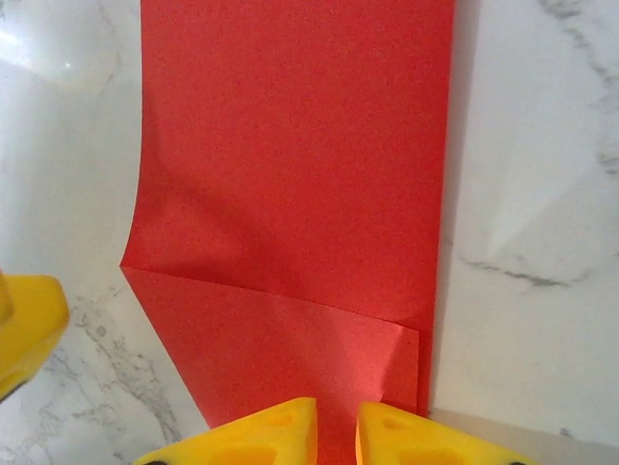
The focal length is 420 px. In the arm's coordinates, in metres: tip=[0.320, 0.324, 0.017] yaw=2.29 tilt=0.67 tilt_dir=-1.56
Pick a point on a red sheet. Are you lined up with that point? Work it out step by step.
Red sheet: pixel (296, 112)
Going straight down, the gripper lands at: (348, 416)
Offset right in the picture ≈ -0.012 m
Offset up in the picture ≈ 0.071 m
Picture right, in the arm's axes = (cos(yaw), sin(yaw)) = (cos(2.29), sin(2.29)) = (-0.659, 0.752)
Picture up, in the arm's axes = (-sin(yaw), cos(yaw)) = (-0.752, -0.659)
Move = offset right · picture right + offset up · picture up = -0.012 · (-0.659, 0.752) + 0.071 · (-0.752, -0.659) = (-0.045, -0.056) m
Goal = tip + move = (0.320, 0.324) + (-0.045, -0.056) = (0.275, 0.268) m
Length of the move = √((-0.045)² + (-0.056)²) = 0.072 m
Lined up (within 0.02 m)? 0.072 ≥ 0.02, so no
